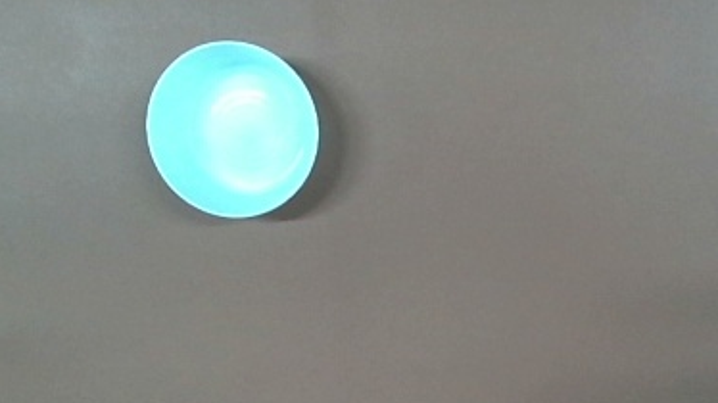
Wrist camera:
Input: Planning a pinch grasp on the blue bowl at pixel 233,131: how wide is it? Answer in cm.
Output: Roughly 12.0 cm.
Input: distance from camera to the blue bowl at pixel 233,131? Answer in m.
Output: It's 0.549 m away.
